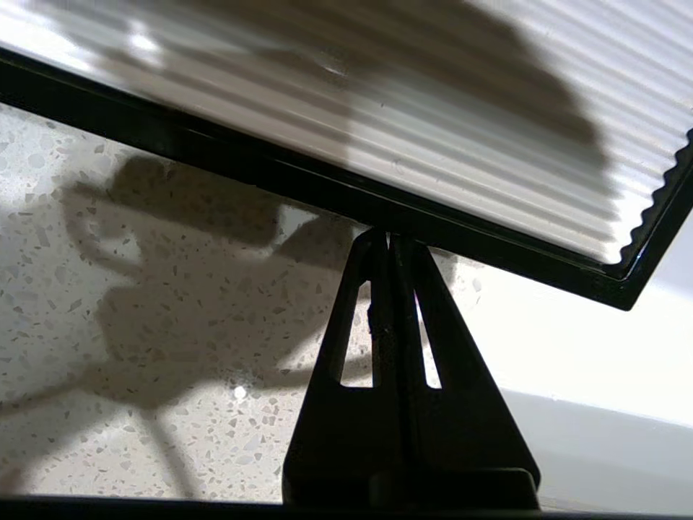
Operator: Which is at less depth: point (310, 279) or point (439, 159)?
Robot: Point (439, 159) is closest.
Operator: How far is the box @ (290, 169) from where the picture was taken? (in mm)
Robot: About 104 mm.
Operator: For this image, determine the depth of point (207, 260). (in mm)
Robot: Somewhere near 178 mm.
Operator: Find the distance between point (182, 145) and the camera. (in mm)
Robot: The depth is 100 mm.
Operator: Camera-to-point (124, 66) range? (in mm)
Robot: Looks like 95 mm.
Operator: What distance is point (397, 80) from the camera at? (in mm)
Robot: It's about 102 mm away.
Operator: Report the depth value at point (284, 223). (in mm)
Robot: Close to 177 mm.
